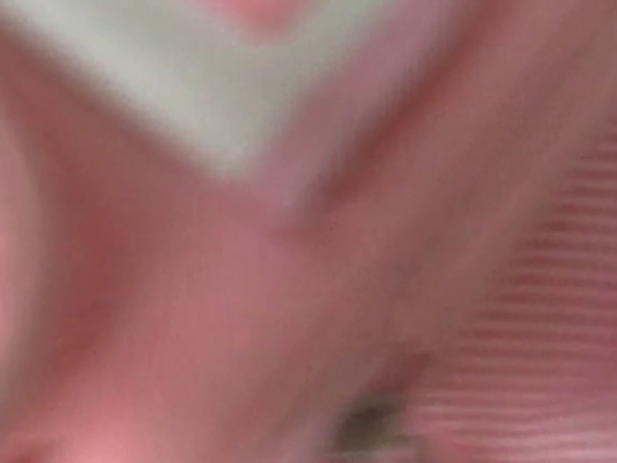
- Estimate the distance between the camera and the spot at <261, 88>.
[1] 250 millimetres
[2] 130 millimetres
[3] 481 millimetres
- 2
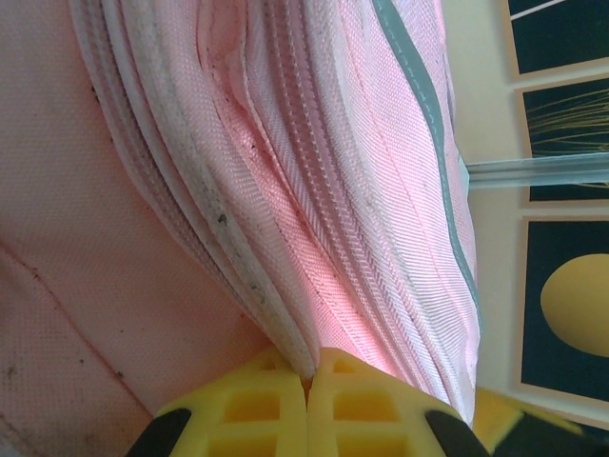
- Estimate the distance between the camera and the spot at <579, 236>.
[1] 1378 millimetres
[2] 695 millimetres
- 2
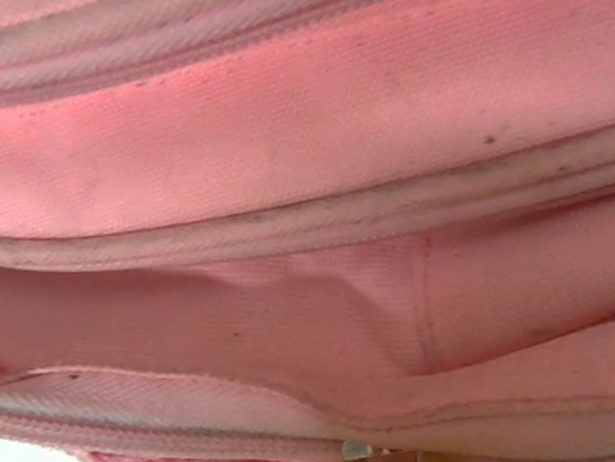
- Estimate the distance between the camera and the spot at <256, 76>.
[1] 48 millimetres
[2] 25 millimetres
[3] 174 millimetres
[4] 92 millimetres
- 4
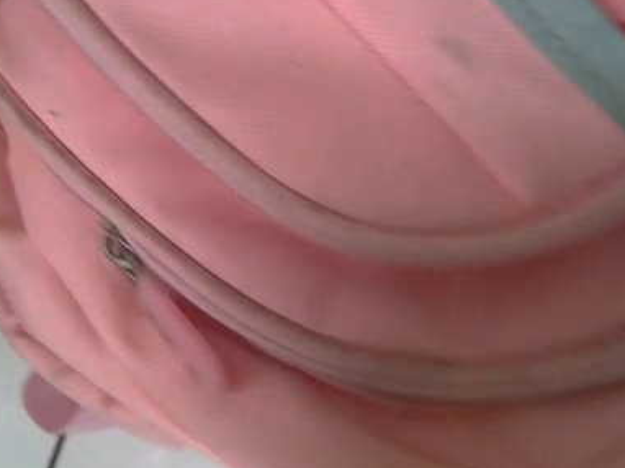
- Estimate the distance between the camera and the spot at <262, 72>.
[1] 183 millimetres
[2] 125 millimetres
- 2
